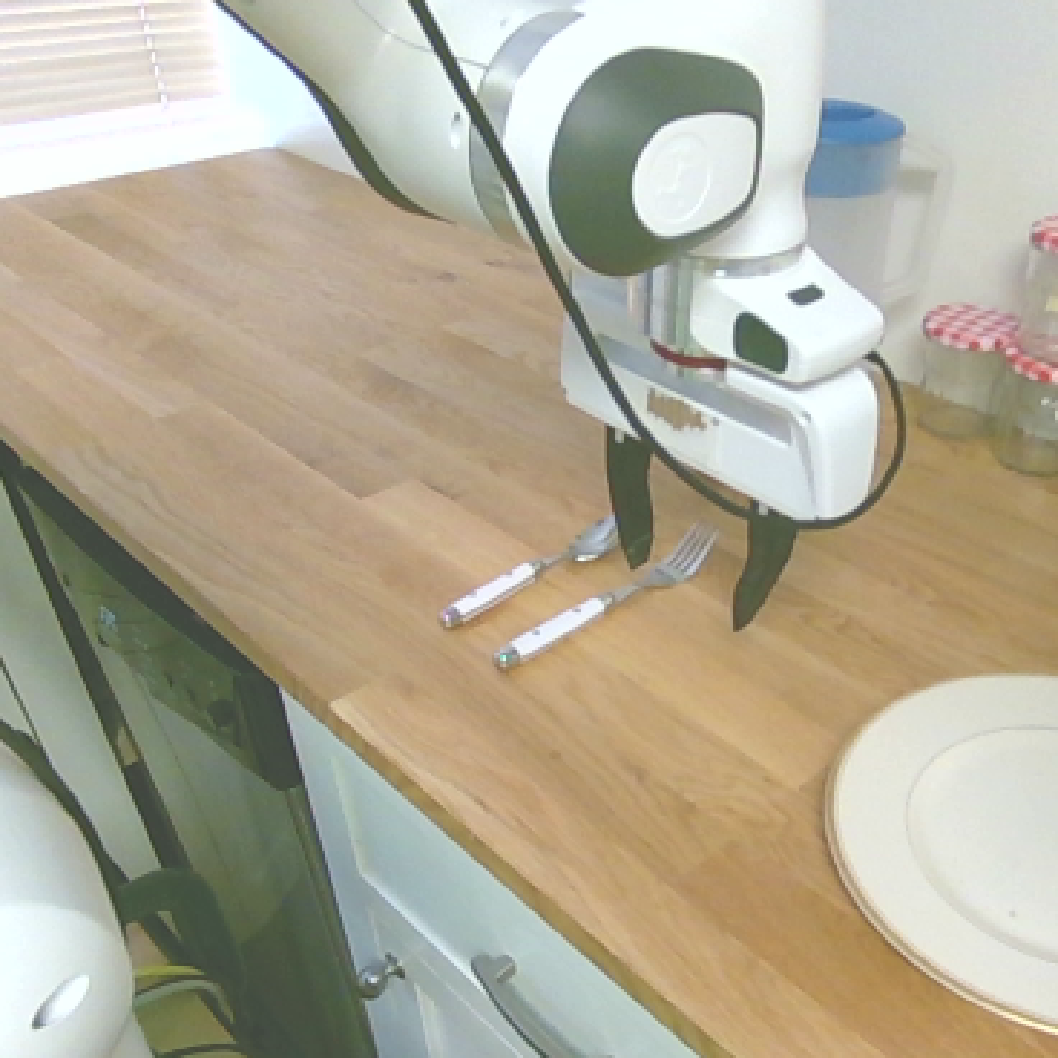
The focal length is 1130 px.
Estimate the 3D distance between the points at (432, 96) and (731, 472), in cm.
23.0
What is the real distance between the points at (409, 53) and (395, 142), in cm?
3.4
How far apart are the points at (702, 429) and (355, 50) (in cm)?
23.7
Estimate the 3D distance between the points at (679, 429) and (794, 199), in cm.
13.4
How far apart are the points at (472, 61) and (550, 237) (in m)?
0.07
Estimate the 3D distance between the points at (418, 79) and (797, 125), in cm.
16.1
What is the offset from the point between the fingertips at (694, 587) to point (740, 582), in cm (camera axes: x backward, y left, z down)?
4.8, -2.5, 0.0
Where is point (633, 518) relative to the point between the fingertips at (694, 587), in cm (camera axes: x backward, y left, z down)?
0.7, 3.6, -4.1
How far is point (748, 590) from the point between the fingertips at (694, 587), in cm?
5.8
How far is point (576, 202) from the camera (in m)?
0.42
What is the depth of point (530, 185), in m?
0.43
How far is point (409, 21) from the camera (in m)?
0.46
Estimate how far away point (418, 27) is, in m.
0.45
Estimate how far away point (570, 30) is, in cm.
42.3
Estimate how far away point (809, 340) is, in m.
0.51
